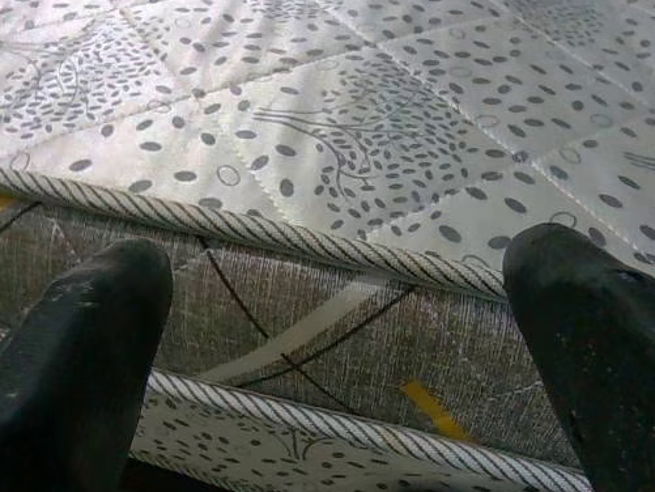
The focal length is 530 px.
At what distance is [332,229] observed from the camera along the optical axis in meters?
0.187

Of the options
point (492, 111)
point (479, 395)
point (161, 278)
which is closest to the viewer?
point (161, 278)

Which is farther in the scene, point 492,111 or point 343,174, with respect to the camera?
point 492,111

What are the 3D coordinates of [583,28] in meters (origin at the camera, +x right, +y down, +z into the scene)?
(0.145, -0.123, 0.299)

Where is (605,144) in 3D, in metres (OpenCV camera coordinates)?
(0.120, -0.044, 0.230)

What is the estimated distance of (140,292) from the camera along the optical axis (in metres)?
0.086

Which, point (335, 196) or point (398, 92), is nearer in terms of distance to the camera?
point (335, 196)

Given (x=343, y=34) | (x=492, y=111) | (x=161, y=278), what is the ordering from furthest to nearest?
(x=343, y=34), (x=492, y=111), (x=161, y=278)

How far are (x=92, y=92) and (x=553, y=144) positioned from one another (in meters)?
0.203

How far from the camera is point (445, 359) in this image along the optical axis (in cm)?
18.6

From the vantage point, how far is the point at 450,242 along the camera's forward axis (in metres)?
0.187

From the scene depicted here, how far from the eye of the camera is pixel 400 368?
191mm

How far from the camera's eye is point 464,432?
0.655 ft

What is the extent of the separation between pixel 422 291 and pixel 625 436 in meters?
0.112

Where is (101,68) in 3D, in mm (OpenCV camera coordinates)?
(-107, -84, 241)

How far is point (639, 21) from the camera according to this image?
310 mm

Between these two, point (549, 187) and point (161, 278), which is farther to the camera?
point (549, 187)

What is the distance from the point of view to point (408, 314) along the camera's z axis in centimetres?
18.2

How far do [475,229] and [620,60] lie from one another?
6.38 inches

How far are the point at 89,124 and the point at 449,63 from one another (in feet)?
0.562

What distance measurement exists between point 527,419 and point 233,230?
0.123 metres

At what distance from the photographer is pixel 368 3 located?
0.974 feet

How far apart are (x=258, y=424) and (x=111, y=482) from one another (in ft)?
0.518
